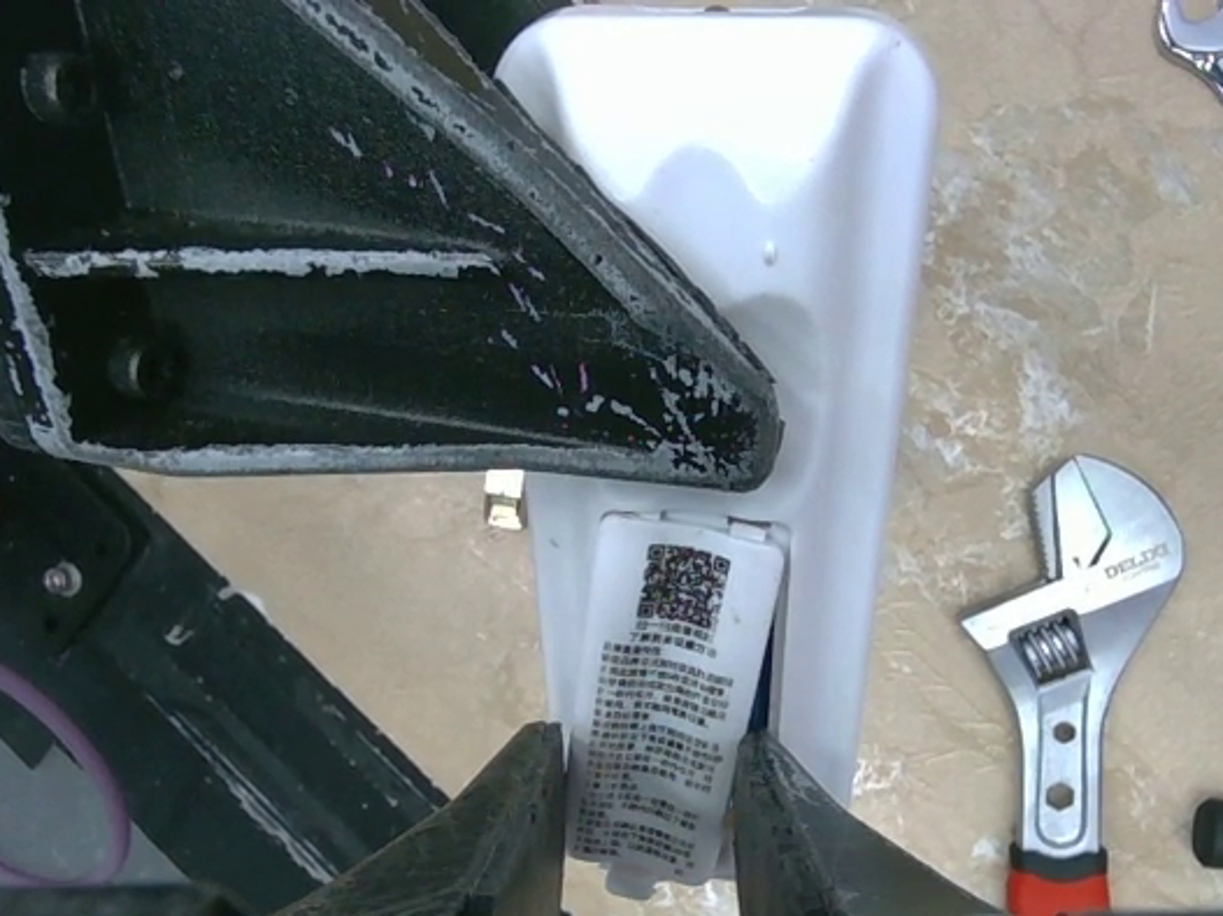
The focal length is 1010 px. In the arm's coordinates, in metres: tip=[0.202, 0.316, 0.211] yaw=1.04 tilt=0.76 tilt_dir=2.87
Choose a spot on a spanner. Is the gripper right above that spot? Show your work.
Spanner: pixel (1205, 45)
Going straight down, the gripper lands at: (654, 750)
Offset right in the picture ~ 0.117 m
Offset up in the picture ~ 0.165 m
Picture right, in the arm's axes = (cos(yaw), sin(yaw)) = (cos(1.04), sin(1.04)) = (0.506, 0.862)
Picture up, in the arm's axes = (-sin(yaw), cos(yaw)) = (-0.862, 0.506)
Move = offset right * picture right + offset up * picture up = 0.117 * (0.506, 0.862) + 0.165 * (-0.862, 0.506) = (-0.083, 0.184) m
Goal = tip + move = (0.202, 0.316) + (-0.083, 0.184) = (0.119, 0.500) m
Length of the move = sqrt((-0.083)**2 + 0.184**2) = 0.202 m
Lined up (within 0.02 m)? 0.202 >= 0.02, so no
